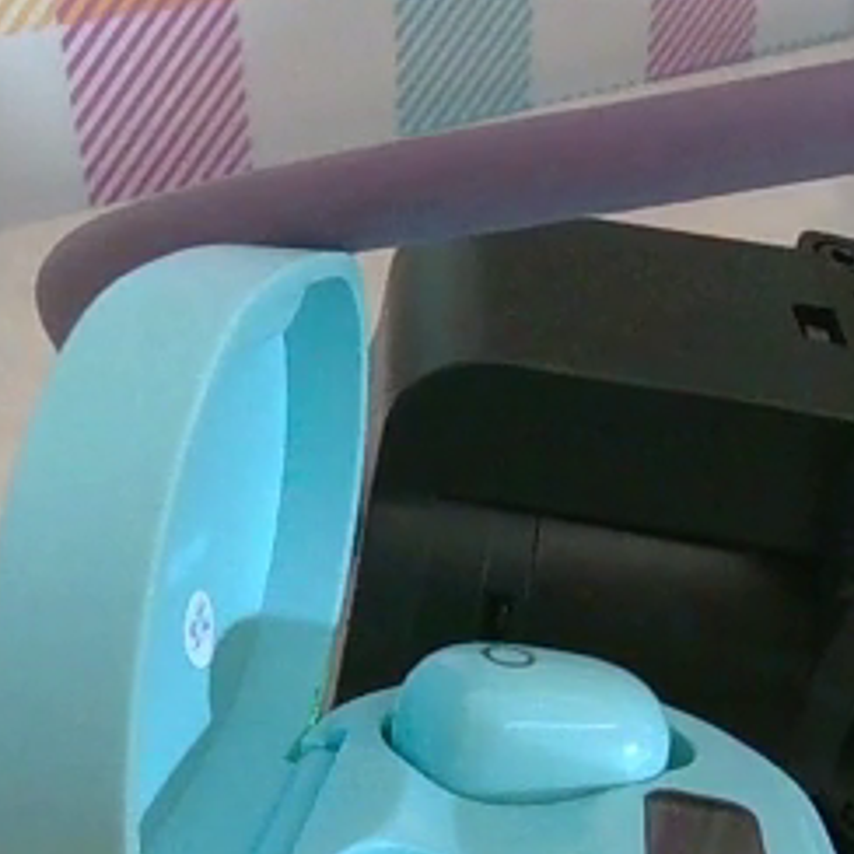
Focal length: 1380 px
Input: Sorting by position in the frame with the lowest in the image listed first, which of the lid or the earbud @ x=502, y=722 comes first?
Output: the earbud
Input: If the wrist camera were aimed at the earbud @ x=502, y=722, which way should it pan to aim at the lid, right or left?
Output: left
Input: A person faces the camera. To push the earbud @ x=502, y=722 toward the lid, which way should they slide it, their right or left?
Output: right
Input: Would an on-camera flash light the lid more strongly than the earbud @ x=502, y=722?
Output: yes
